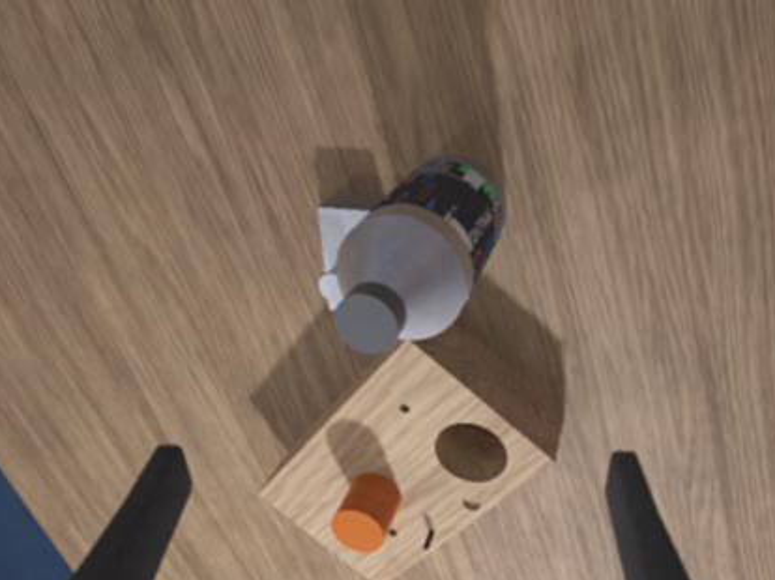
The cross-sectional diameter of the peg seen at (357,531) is 0.039 metres.
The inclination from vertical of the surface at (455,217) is 0 deg.
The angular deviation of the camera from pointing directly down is 33 deg.
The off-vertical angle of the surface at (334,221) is 90 deg.
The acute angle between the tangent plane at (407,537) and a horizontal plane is 1 deg.
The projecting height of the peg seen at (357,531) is 0.039 metres.
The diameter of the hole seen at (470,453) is 0.050 metres.
